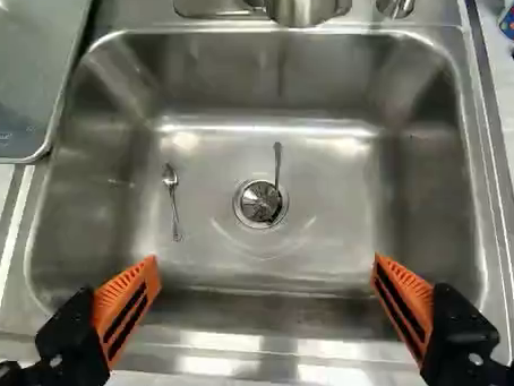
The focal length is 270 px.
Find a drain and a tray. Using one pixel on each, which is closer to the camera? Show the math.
Drain: pixel (258, 203), depth ≈ 54.8 cm
Tray: pixel (11, 35), depth ≈ 41.0 cm
Compare the depths: 41.0 < 54.8
Answer: tray
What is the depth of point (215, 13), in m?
0.390
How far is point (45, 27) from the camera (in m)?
0.406
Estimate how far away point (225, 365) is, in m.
0.288
